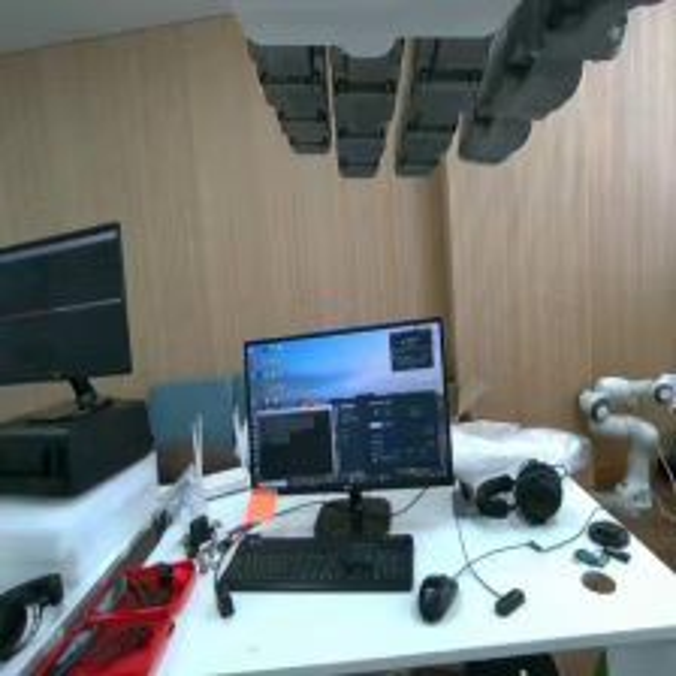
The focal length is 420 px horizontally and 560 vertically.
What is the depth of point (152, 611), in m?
0.86
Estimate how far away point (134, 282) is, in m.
2.78
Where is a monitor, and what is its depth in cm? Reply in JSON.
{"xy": [354, 411], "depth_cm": 109.5}
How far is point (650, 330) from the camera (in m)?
2.57
